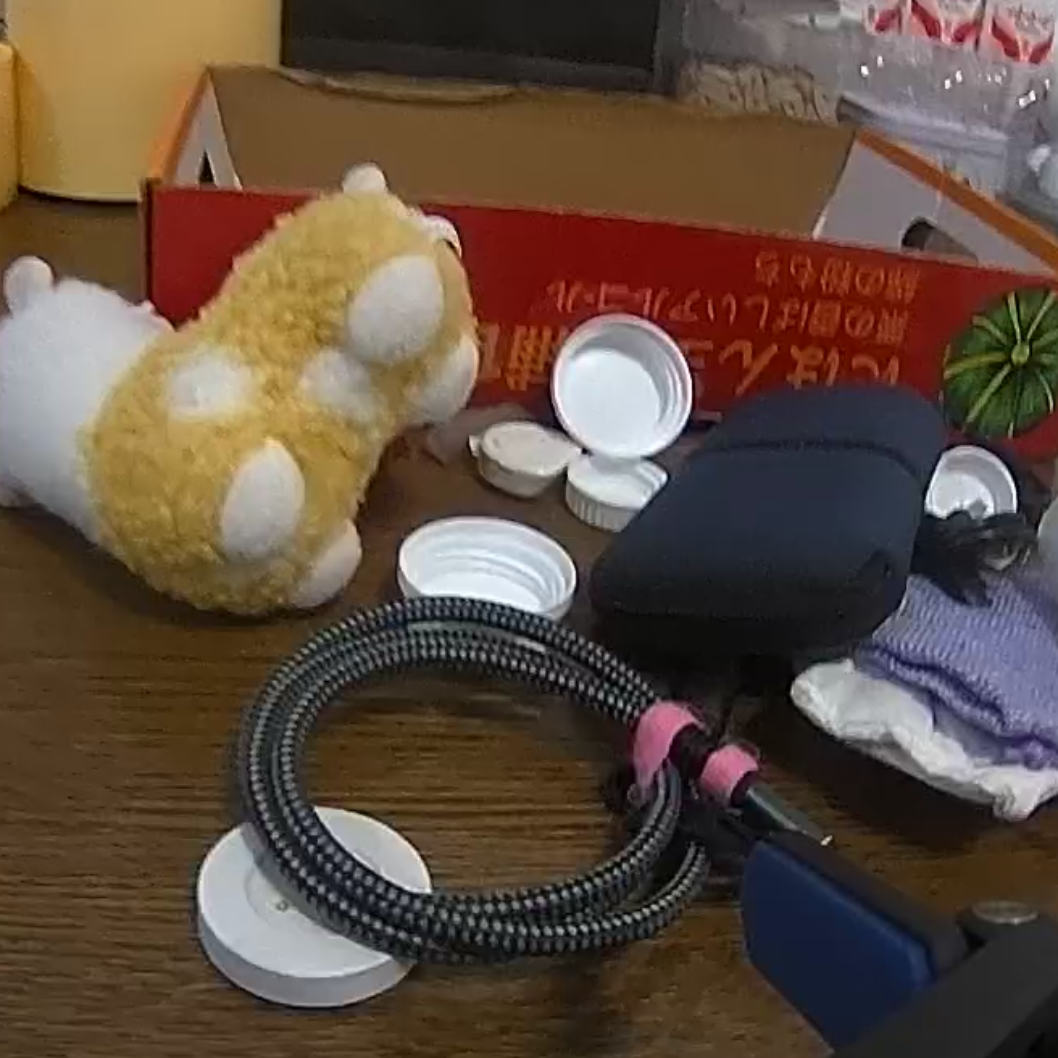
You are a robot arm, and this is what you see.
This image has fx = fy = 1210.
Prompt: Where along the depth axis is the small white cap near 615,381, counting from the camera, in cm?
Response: Around 35.5 centimetres.

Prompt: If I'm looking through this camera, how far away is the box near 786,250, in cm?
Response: Around 34.4 centimetres.

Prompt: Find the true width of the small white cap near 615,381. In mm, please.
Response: Around 43 millimetres.

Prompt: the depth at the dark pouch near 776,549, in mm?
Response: Around 255 millimetres.

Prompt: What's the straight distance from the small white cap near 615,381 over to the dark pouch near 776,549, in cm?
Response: Around 11.2 centimetres.

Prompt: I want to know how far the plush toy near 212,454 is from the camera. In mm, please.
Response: Around 251 millimetres.

